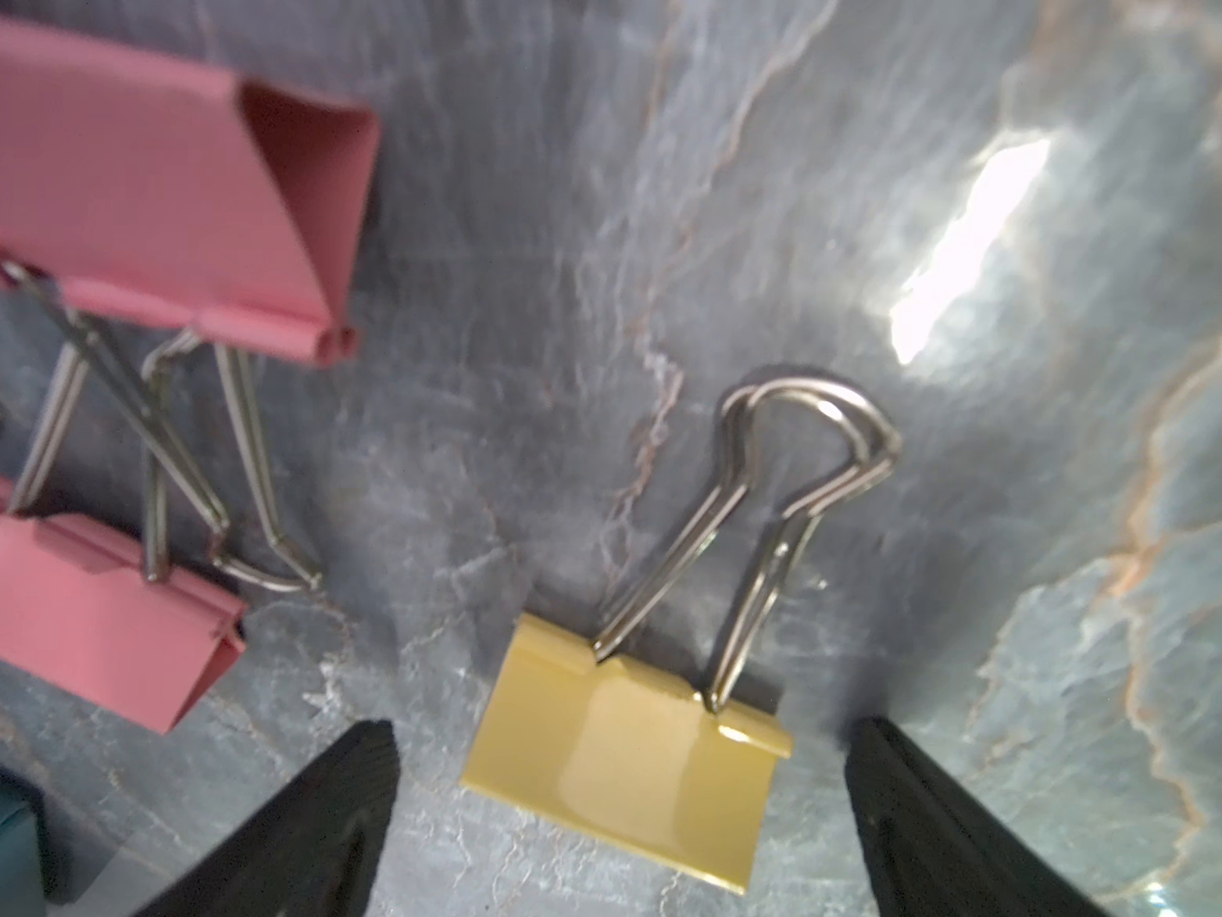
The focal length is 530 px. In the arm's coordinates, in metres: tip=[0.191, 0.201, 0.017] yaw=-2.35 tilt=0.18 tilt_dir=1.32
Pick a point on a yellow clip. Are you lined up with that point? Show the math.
Yellow clip: pixel (627, 772)
Where the gripper would land: (620, 757)
Offset right in the image ≈ 0.002 m
Offset up in the image ≈ 0.006 m (as if seen from straight overhead; perspective puts the point's pixel below the landing spot)
Image right, in the arm's axes = (cos(yaw), sin(yaw)) = (cos(-2.35), sin(-2.35)) = (-0.703, -0.711)
Image up, in the arm's axes = (-sin(yaw), cos(yaw)) = (0.711, -0.703)
Move = offset right · image right + offset up · image up = 0.002 · (-0.703, -0.711) + 0.006 · (0.711, -0.703) = (0.003, -0.006) m
Goal = tip + move = (0.191, 0.201) + (0.003, -0.006) = (0.194, 0.195) m
Length of the move = √(0.003² + (-0.006)²) = 0.007 m
Lined up (within 0.02 m)? 0.007 < 0.02, so yes
